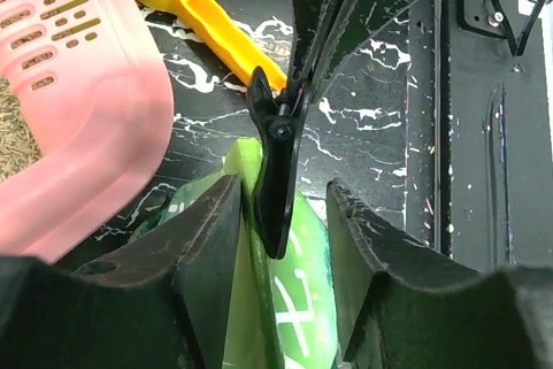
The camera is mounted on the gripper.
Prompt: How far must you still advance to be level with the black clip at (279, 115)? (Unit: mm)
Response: 28 millimeters along the approach axis.

